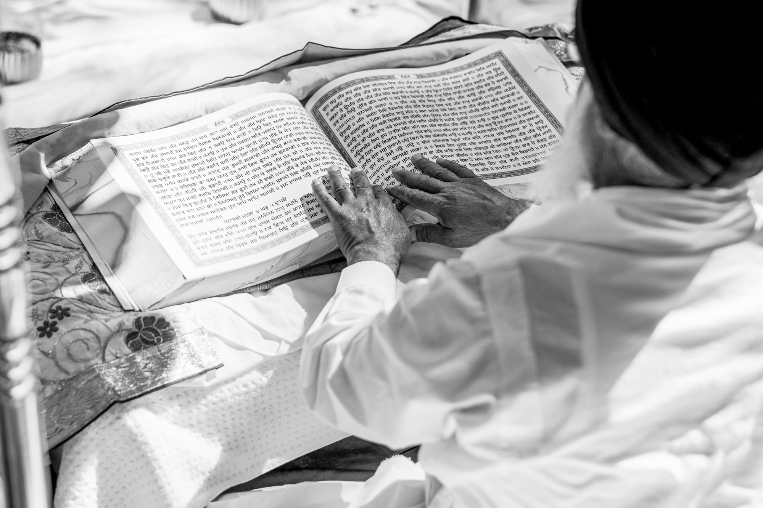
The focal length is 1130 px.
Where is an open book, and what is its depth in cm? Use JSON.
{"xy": [276, 153], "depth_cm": 142.6}
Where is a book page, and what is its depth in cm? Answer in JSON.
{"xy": [453, 112], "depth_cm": 161.7}
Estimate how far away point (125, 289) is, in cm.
132.4
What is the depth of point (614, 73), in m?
0.99
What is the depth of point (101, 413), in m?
1.23
